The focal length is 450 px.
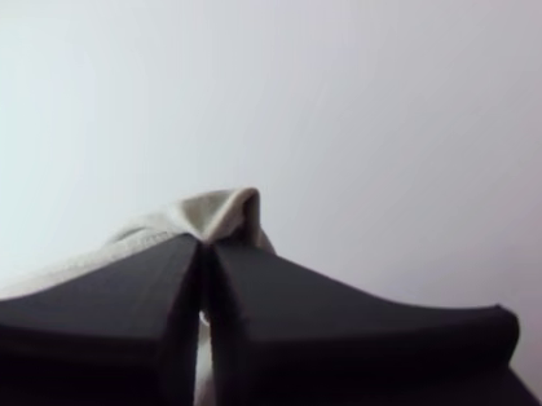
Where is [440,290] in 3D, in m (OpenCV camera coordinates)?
(0.259, 0.139, 0.638)

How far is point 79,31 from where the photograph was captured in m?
0.69

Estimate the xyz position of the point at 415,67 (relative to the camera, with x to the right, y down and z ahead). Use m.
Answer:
(0.197, -0.171, 0.550)

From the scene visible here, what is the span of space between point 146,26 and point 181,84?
11.3 cm

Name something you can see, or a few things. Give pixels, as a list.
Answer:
- t-shirt (157, 224)

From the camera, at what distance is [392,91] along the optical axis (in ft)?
1.87

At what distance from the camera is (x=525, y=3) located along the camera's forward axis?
0.47 m

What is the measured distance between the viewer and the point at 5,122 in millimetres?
814

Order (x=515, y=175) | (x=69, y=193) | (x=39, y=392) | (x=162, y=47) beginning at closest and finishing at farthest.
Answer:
(x=39, y=392) → (x=515, y=175) → (x=162, y=47) → (x=69, y=193)

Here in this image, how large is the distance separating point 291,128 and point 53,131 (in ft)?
1.53

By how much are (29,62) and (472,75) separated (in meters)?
0.79

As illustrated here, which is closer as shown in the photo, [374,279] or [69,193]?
[374,279]

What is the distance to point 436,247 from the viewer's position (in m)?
0.62

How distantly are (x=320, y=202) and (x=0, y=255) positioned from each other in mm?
790

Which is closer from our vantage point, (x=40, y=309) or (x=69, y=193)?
(x=40, y=309)

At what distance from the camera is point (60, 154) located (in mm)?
779

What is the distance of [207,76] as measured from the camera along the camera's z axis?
641 mm

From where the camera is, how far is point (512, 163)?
552 mm
